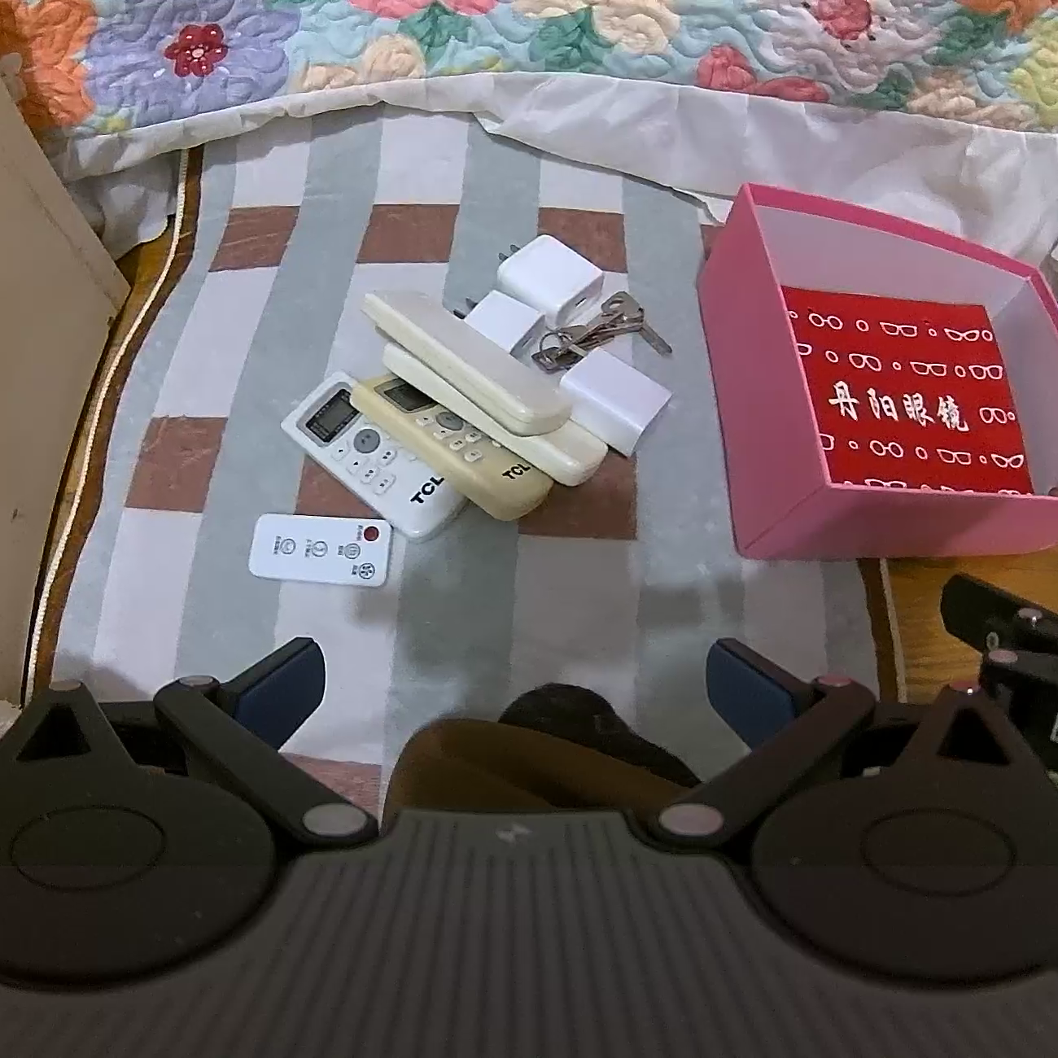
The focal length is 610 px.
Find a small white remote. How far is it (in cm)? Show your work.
Position in the image: (313, 548)
Opposite edges: (317, 582), (322, 516)
Apparent size = √((322 − 317)² + (582 − 516)²) = 66 px
True size ≈ 3.9 cm
Distance = focal length × true size ÷ apparent size = 610 × 3.9 ÷ 66 = 36.0 cm
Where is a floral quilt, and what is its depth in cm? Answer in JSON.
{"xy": [87, 67], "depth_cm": 27.2}
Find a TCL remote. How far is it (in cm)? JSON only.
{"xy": [377, 468], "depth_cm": 34.6}
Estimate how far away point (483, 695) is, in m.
0.315
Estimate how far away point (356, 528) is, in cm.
34.4
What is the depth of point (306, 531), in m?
0.344
